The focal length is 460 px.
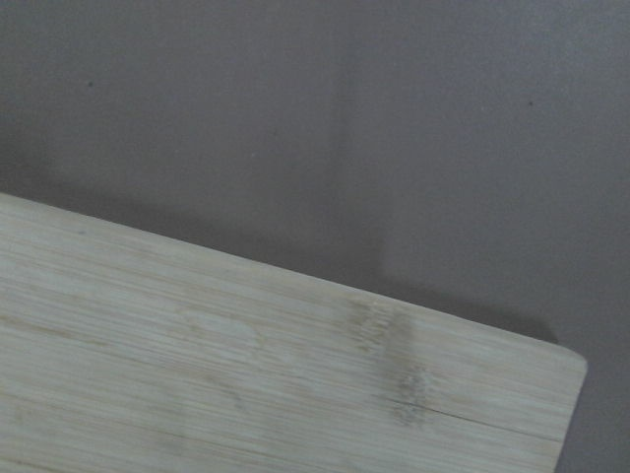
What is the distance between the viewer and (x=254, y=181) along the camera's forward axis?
17.3 centimetres

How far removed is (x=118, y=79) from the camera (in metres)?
0.166

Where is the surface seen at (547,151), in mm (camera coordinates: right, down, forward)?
(93, -35, 183)

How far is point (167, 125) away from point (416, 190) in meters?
0.098

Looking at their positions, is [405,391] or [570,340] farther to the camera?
[570,340]

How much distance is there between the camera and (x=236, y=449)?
0.534 ft

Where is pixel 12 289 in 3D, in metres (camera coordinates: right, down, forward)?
(-0.101, 0.017, 0.152)

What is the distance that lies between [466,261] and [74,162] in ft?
0.504

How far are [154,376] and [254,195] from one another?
0.074 metres

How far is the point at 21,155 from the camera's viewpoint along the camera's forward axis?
164mm

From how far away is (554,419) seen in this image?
0.175 metres

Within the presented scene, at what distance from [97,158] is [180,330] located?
70mm

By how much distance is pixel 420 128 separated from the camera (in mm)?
177

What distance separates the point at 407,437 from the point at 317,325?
5.4 centimetres

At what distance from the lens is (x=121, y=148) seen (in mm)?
168

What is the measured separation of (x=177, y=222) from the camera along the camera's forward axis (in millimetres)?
171

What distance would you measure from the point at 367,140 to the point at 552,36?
0.278ft

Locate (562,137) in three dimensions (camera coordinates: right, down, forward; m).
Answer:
(0.099, -0.041, 0.183)

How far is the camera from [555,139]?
0.600 ft

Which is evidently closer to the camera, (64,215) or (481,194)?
(64,215)

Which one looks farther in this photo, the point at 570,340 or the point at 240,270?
the point at 570,340
